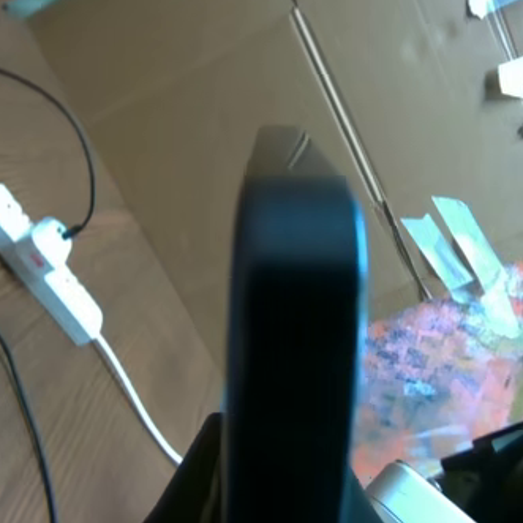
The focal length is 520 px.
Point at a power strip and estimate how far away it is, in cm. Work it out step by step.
Pixel: (32, 247)
Endpoints: (23, 279), (68, 240)
Apparent span = √((68 − 23)² + (279 − 240)²) = 60 px
Real span ≈ 6.5 cm
Distance = focal length × real span ÷ apparent span = 520 × 6.5 ÷ 60 = 56.3 cm
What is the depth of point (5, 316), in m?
0.517
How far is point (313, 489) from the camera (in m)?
0.057
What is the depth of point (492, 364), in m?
1.061
